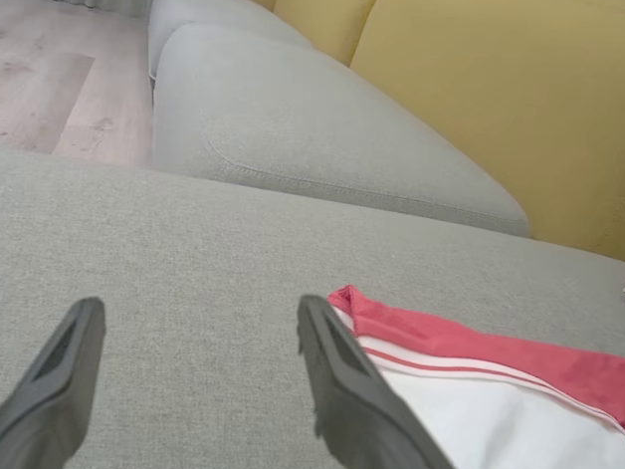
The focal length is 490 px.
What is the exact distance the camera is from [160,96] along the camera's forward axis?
1.193 m

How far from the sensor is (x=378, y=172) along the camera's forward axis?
29.50 inches

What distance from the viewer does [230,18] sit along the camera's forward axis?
66.66 inches

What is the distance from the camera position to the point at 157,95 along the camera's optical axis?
4.079 ft

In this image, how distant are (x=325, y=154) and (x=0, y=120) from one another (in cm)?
108.3

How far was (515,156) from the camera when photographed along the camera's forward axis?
975 millimetres

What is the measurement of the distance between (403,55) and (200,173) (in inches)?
36.56

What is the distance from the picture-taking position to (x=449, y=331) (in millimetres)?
330

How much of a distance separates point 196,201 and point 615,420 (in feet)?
1.047

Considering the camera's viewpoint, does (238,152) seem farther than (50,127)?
No

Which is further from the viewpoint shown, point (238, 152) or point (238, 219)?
point (238, 152)

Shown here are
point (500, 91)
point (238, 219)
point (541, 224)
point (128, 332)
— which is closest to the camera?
point (128, 332)

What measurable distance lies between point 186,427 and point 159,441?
15 millimetres

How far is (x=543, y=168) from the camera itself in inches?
36.06

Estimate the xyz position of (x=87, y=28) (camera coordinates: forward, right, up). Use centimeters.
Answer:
(259.7, -125.1, 117.3)

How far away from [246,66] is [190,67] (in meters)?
0.124

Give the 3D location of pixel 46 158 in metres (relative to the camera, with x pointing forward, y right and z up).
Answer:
(0.409, -0.241, 0.072)

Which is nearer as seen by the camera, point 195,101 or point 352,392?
point 352,392

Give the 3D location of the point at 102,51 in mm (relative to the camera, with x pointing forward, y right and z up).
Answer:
(2270, -1016, 906)

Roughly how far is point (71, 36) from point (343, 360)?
9.062 feet

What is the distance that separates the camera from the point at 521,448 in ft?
0.868

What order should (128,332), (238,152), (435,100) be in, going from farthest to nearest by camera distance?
1. (435,100)
2. (238,152)
3. (128,332)

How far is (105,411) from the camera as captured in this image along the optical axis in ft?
0.672
